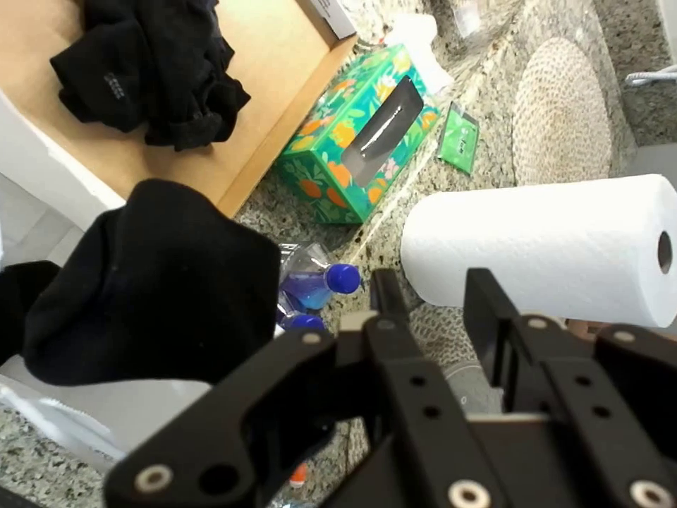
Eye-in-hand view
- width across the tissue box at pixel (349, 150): 14.0 centimeters
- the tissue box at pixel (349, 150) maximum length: 23.4 centimeters
